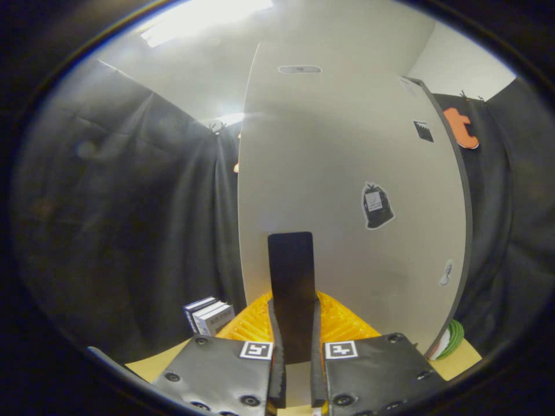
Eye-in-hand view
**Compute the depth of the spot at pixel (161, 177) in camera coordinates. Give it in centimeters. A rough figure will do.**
86 centimeters.

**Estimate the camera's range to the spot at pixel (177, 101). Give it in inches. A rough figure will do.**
42 inches.

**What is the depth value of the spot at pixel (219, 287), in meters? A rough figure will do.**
0.96 meters.

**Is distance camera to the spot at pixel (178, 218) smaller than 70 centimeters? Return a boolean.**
False

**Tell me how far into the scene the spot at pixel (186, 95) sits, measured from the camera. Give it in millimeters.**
1106 millimeters.

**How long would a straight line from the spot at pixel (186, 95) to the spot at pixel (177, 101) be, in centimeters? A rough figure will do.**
10 centimeters.

